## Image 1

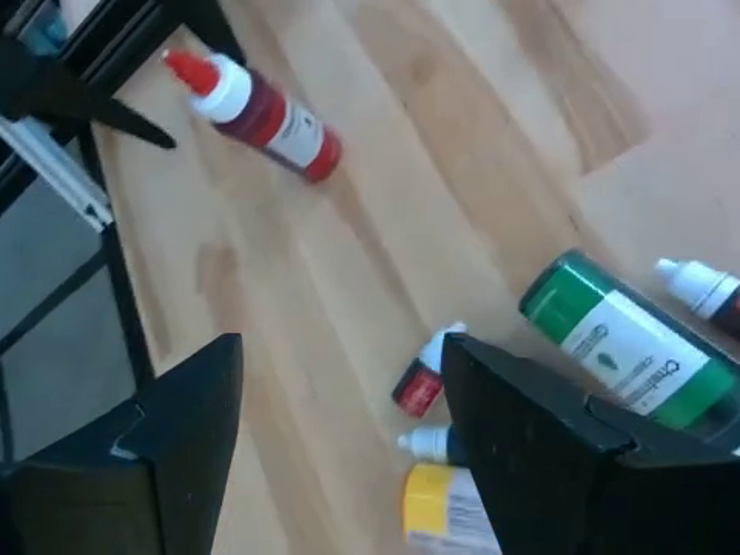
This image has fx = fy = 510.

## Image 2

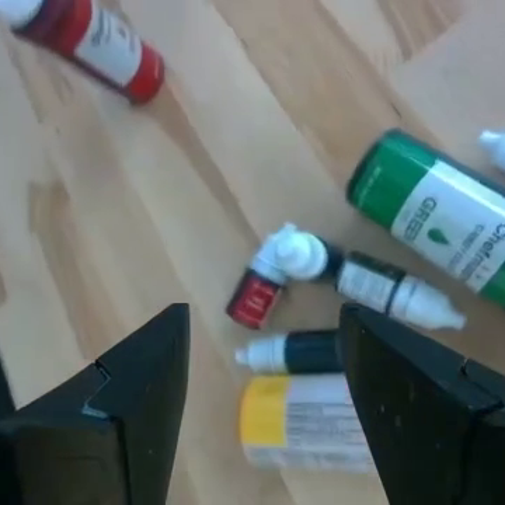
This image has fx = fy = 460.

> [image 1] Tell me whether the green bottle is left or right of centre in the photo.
right
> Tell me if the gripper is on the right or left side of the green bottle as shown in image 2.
left
